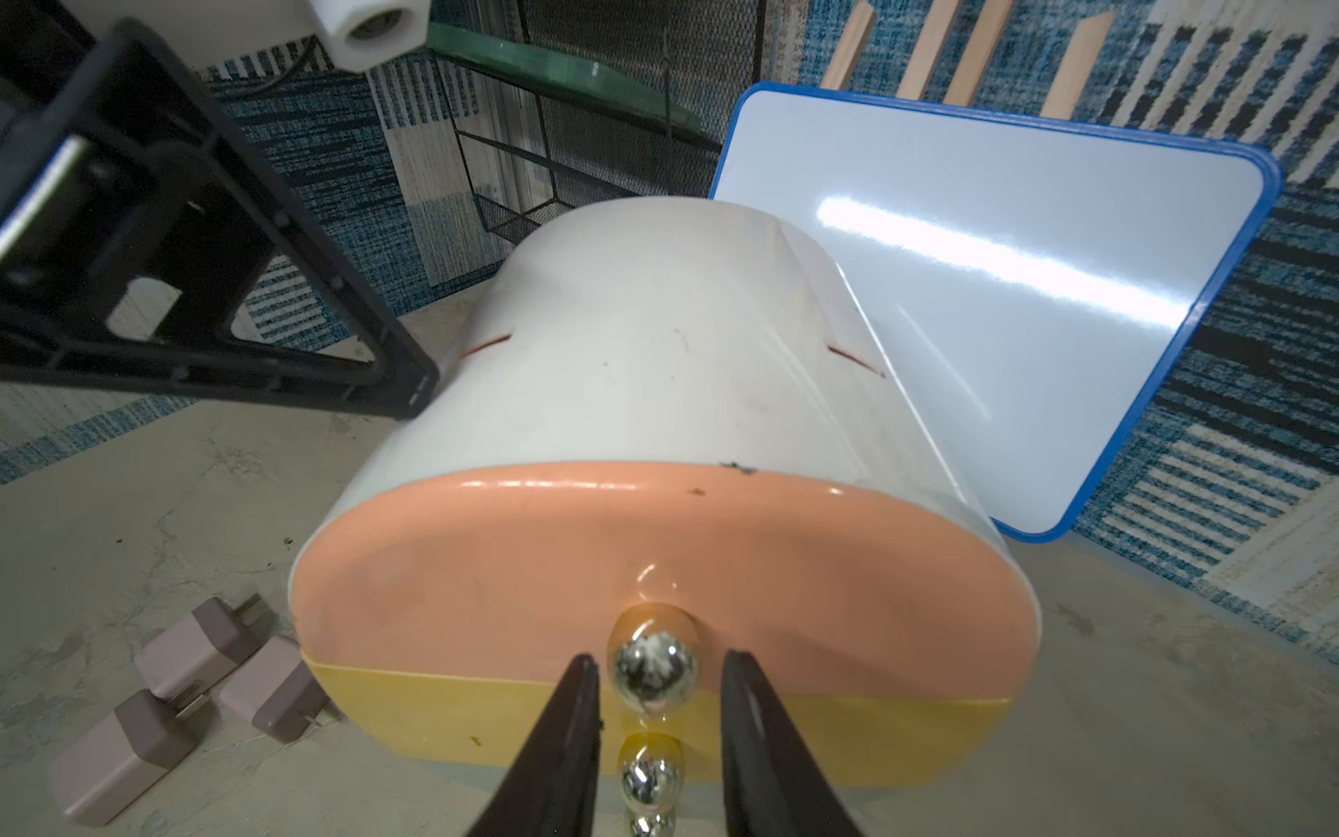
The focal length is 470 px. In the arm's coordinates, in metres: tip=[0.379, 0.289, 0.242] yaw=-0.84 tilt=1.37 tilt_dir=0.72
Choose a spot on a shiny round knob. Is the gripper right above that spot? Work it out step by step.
Shiny round knob: at (653, 640)
Where the gripper would land: (664, 683)
Gap right in the picture ≈ -0.002 m
Gap up in the picture ≈ 0.006 m
Picture right, in the arm's axes = (cos(yaw), sin(yaw)) = (cos(-0.84), sin(-0.84)) = (0.667, -0.745)
Picture up, in the arm's axes = (-sin(yaw), cos(yaw)) = (0.745, 0.667)
Move = gap right × picture right + gap up × picture up = -0.002 × (0.667, -0.745) + 0.006 × (0.745, 0.667) = (0.003, 0.005) m
Goal = tip + move = (0.379, 0.289) + (0.003, 0.005) = (0.382, 0.294) m
Length of the move = √(0.003² + 0.005²) = 0.006 m
Lined up (within 0.02 m)? 0.006 < 0.02, so yes
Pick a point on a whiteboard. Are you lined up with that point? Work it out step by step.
Whiteboard: at (1034, 245)
Where the gripper would land: (664, 683)
Gap right in the picture ≈ 0.214 m
Gap up in the picture ≈ 0.230 m
Picture right, in the arm's axes = (cos(yaw), sin(yaw)) = (cos(-0.84), sin(-0.84)) = (0.667, -0.745)
Picture up, in the arm's axes = (-sin(yaw), cos(yaw)) = (0.745, 0.667)
Move = gap right × picture right + gap up × picture up = 0.214 × (0.667, -0.745) + 0.230 × (0.745, 0.667) = (0.314, -0.006) m
Goal = tip + move = (0.379, 0.289) + (0.314, -0.006) = (0.693, 0.283) m
Length of the move = √(0.314² + (-0.006)²) = 0.314 m
Lined up (within 0.02 m)? 0.314 ≥ 0.02, so no
